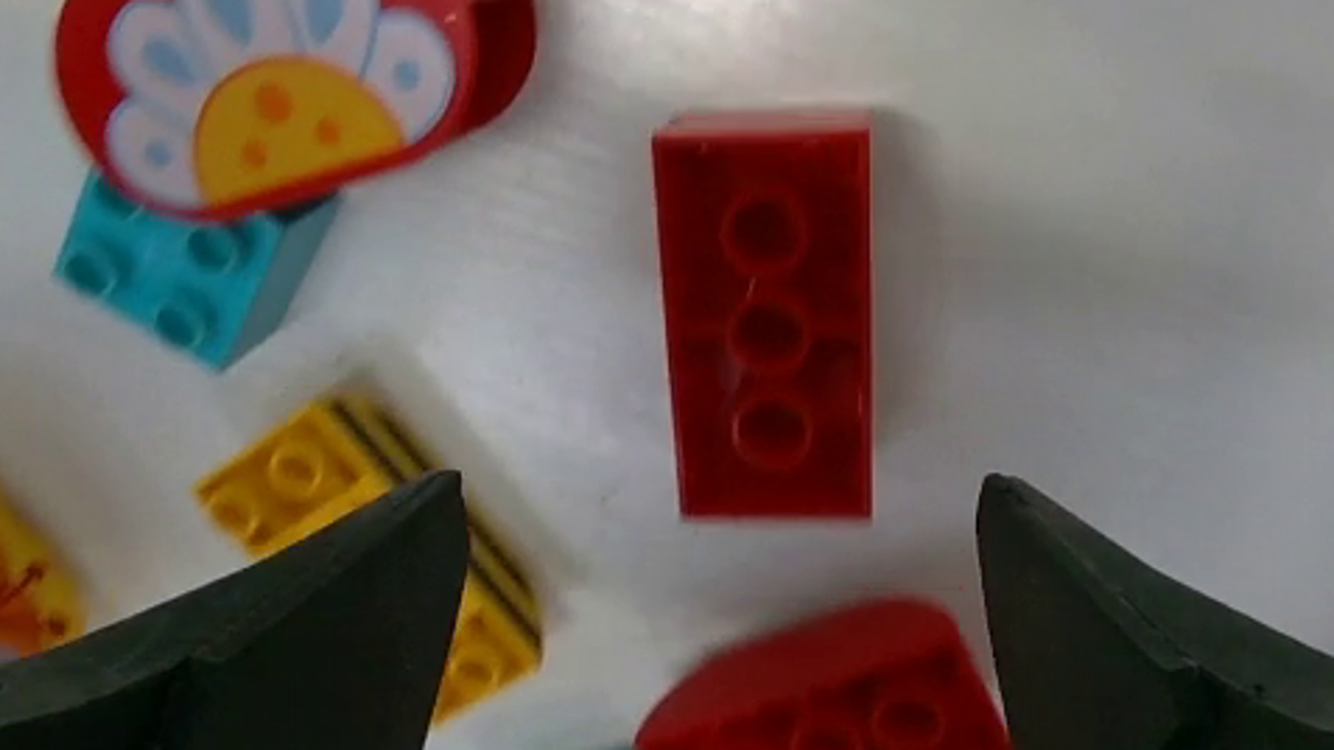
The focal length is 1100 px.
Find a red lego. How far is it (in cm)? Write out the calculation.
Position in the image: (764, 197)
Opposite edges: (761, 116), (767, 516)
Span in the image = √((767 − 761)² + (516 − 116)²) = 400 px
Actual span ≈ 6.4 cm
Distance from the camera = focal length × actual span ÷ span in the image = 1100 × 6.4 ÷ 400 = 17.6 cm
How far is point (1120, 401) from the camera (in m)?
0.191
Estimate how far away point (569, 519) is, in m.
0.209
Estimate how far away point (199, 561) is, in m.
0.220
